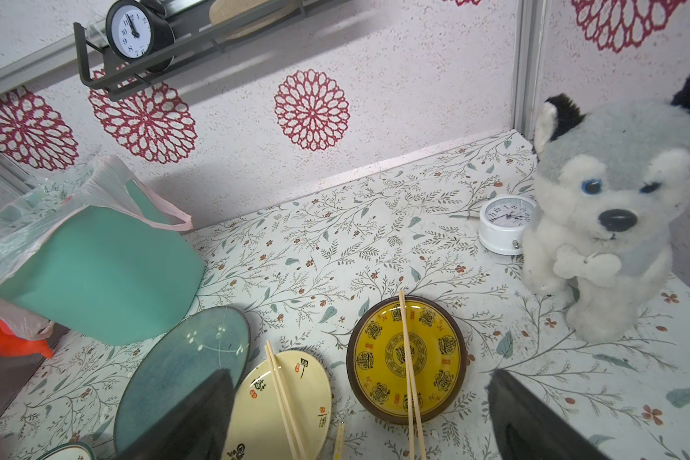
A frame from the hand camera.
Q: In 3D, how far are the fingertips from the yellow plate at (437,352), in centimetres? Round it. Format: JSON
A: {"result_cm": 28}
Q: The gripper should point straight at the husky. How far must it move in each in-plane direction, in centimetres? Round it. Format: JSON Use signs: + is right and up.
A: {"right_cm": 21, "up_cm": 2}
Q: Distance from the end of the fingers to the white clock, please. Give it in centimetres. Round it. Format: JSON
A: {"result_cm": 39}
Q: How far forward must the end effector still travel before its fingertips draw level with the husky, in centimetres? Round it. Format: JSON
A: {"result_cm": 15}
